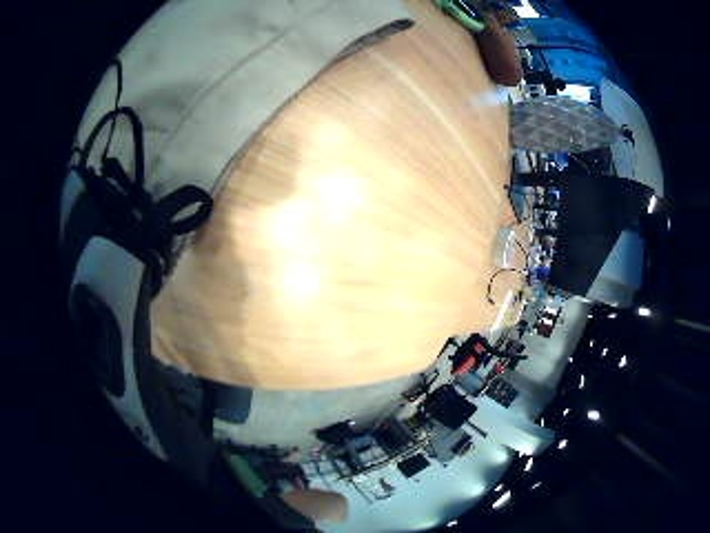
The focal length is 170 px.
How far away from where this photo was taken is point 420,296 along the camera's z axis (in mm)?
182

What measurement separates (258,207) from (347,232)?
0.063m

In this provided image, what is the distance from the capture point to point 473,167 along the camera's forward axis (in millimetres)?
193

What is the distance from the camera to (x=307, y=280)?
0.118 m

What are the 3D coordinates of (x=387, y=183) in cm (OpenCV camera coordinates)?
(2.3, -4.9, 13.4)

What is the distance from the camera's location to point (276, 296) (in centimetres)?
10.9

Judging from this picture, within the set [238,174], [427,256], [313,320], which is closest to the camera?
[238,174]

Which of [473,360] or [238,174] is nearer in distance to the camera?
[238,174]

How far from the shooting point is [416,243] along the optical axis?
163 mm

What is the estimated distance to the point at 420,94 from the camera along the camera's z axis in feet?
0.437

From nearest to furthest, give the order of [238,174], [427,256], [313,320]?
[238,174], [313,320], [427,256]

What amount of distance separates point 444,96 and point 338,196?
187 millimetres

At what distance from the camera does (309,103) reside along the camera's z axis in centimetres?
9.4

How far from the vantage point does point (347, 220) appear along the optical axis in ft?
0.409

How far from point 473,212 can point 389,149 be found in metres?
0.160

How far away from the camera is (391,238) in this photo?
0.482 feet

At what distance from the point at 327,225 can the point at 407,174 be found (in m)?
0.084

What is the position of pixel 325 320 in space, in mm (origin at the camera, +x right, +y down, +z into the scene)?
(-27, 64, 131)

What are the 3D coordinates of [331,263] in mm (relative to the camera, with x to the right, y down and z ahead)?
(-20, 15, 125)

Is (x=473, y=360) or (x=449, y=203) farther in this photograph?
(x=473, y=360)

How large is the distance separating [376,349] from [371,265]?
99mm

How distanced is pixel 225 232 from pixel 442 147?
20.9 cm
